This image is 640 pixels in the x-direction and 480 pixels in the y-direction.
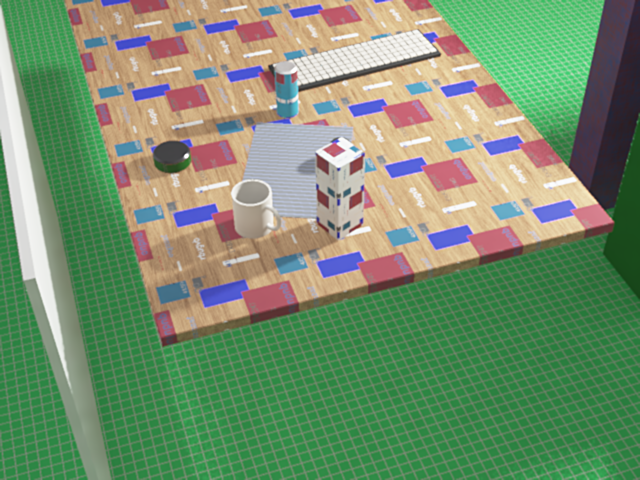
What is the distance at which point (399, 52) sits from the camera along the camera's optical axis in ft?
8.140

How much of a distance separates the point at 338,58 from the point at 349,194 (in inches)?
25.79

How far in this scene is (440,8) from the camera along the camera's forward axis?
4.515 meters

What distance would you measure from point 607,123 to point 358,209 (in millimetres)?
1506

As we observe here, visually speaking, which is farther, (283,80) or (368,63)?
(368,63)

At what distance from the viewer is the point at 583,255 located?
10.811ft

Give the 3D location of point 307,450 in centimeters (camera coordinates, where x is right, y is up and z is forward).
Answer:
(-3.6, -60.4, 273.0)

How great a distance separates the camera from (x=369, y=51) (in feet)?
8.149

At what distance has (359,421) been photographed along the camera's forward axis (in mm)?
2801

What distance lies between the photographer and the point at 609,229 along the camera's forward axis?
6.668 ft

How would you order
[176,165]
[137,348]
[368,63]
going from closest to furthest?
[176,165] < [368,63] < [137,348]

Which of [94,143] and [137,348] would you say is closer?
[137,348]

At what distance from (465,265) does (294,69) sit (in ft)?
2.076

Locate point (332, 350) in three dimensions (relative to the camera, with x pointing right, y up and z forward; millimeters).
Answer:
(39, -348, 2999)

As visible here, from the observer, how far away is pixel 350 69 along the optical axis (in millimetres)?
2424

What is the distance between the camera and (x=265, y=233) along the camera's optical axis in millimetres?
1998

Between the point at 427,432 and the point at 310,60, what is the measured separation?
1.122 meters

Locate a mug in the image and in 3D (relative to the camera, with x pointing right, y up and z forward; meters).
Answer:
[254, 215], at (-0.134, 0.050, 1.952)
